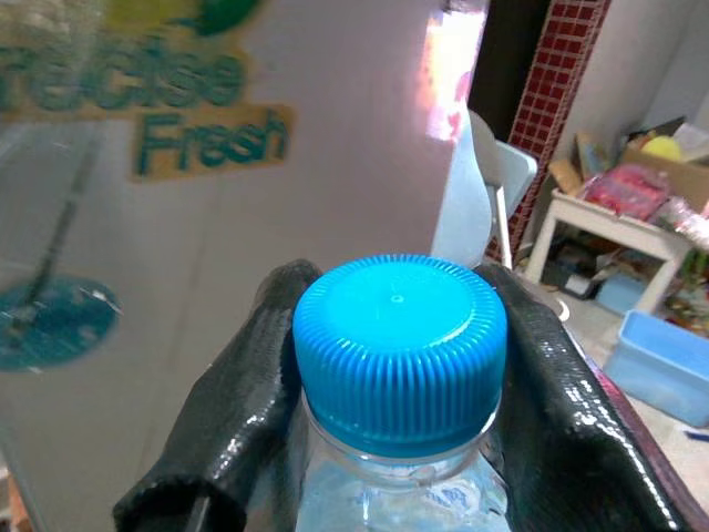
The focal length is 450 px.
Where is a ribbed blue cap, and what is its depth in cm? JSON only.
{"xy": [400, 335], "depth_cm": 6.3}
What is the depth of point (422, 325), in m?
0.065
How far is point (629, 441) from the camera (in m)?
0.056
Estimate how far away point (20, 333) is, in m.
0.268
